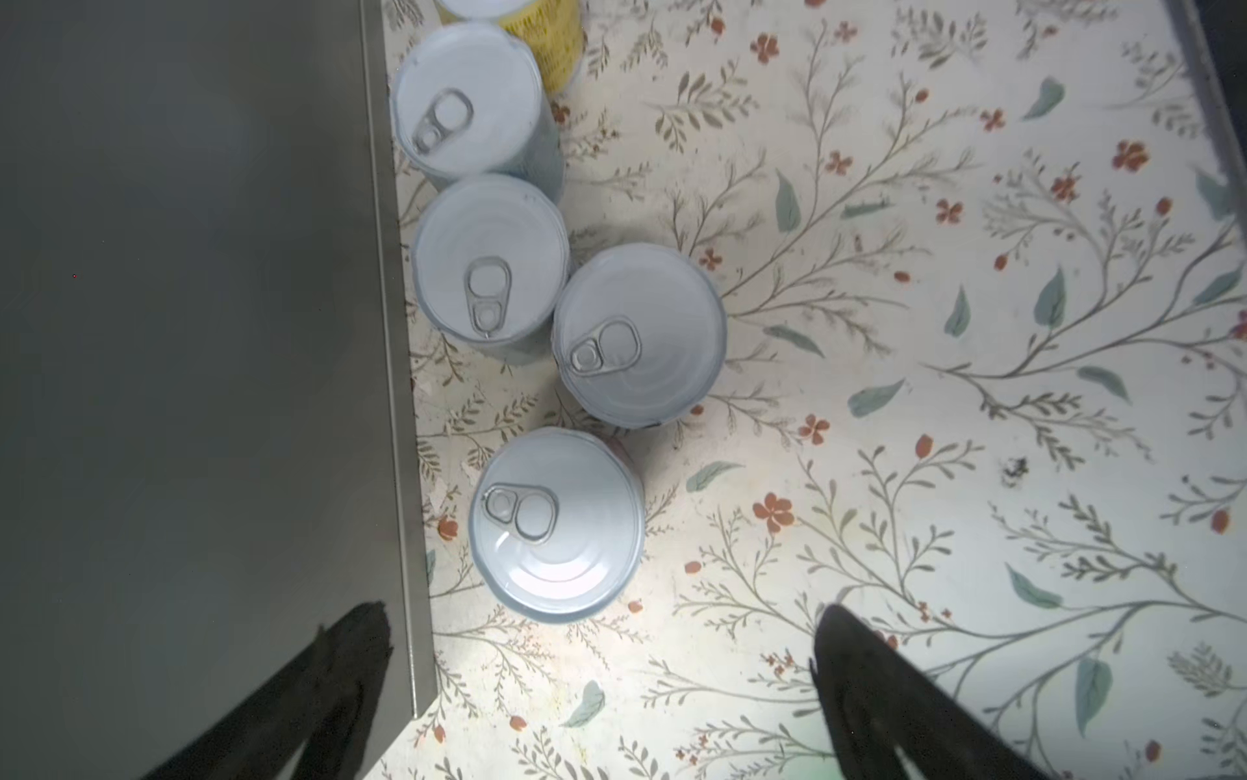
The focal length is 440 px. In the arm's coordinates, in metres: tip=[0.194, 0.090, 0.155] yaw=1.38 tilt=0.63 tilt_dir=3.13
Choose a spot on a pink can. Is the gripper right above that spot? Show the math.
Pink can: pixel (557, 520)
Where the gripper would land: (623, 545)
Gap right in the picture ≈ -0.027 m
Gap up in the picture ≈ 0.009 m
Picture right, in the arm's axes = (cos(yaw), sin(yaw)) = (cos(1.38), sin(1.38)) = (0.190, 0.982)
Picture up, in the arm's axes = (-sin(yaw), cos(yaw)) = (-0.982, 0.190)
Move = gap right × picture right + gap up × picture up = -0.027 × (0.190, 0.982) + 0.009 × (-0.982, 0.190) = (-0.014, -0.025) m
New position = tip + move = (0.194, 0.090) + (-0.014, -0.025) = (0.180, 0.065) m
Distance to move = √((-0.014)² + (-0.025)²) = 0.029 m
Lined up (within 0.02 m)? 0.029 ≥ 0.02, so no
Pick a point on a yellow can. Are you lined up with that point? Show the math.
Yellow can: pixel (533, 33)
Where the gripper would land: (623, 545)
Gap right in the picture ≈ -0.043 m
Gap up in the picture ≈ 0.235 m
Picture right, in the arm's axes = (cos(yaw), sin(yaw)) = (cos(1.38), sin(1.38)) = (0.190, 0.982)
Picture up, in the arm's axes = (-sin(yaw), cos(yaw)) = (-0.982, 0.190)
Move = gap right × picture right + gap up × picture up = -0.043 × (0.190, 0.982) + 0.235 × (-0.982, 0.190) = (-0.239, 0.002) m
New position = tip + move = (0.194, 0.090) + (-0.239, 0.002) = (-0.045, 0.092) m
Distance to move = √((-0.239)² + 0.002²) = 0.239 m
Lined up (within 0.02 m)? 0.239 ≥ 0.02, so no
